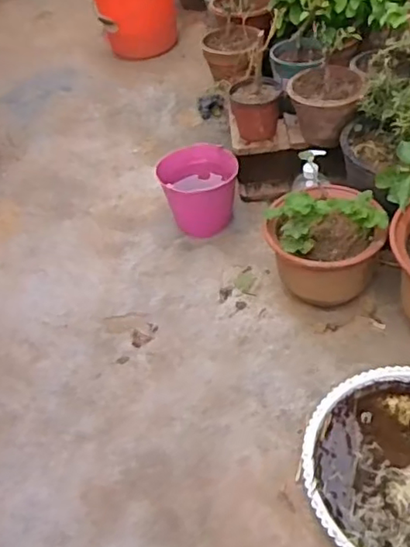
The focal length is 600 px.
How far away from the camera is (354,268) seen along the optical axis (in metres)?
1.078

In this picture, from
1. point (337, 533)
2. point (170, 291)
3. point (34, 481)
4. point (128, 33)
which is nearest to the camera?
point (337, 533)

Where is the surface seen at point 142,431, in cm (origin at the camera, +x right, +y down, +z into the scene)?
(-10.6, 25.8, 106.2)

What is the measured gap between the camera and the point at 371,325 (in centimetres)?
114.9

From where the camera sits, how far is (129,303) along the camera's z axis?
1258 mm

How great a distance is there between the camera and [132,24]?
6.564ft

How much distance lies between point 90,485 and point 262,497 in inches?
10.69

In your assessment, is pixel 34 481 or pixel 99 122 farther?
pixel 99 122

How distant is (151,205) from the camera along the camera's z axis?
144.6cm

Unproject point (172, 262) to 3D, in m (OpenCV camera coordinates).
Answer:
(-0.072, -0.031, 1.328)

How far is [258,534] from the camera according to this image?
3.041 ft

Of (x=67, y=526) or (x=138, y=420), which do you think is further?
(x=138, y=420)

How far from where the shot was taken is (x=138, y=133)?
176.3cm

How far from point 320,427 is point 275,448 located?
8.3 centimetres

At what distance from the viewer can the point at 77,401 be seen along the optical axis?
1.105 meters

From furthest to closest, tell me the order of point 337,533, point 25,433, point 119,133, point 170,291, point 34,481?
point 119,133
point 170,291
point 25,433
point 34,481
point 337,533

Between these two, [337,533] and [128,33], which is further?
[128,33]

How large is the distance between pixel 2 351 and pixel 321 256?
25.74 inches

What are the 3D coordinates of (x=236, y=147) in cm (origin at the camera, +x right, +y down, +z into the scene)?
(7.1, -29.5, 134.7)

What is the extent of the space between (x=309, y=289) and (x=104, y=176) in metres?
0.723

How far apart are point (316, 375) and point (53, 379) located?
474mm

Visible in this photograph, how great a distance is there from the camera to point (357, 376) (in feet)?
3.444

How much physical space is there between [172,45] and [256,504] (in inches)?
67.14
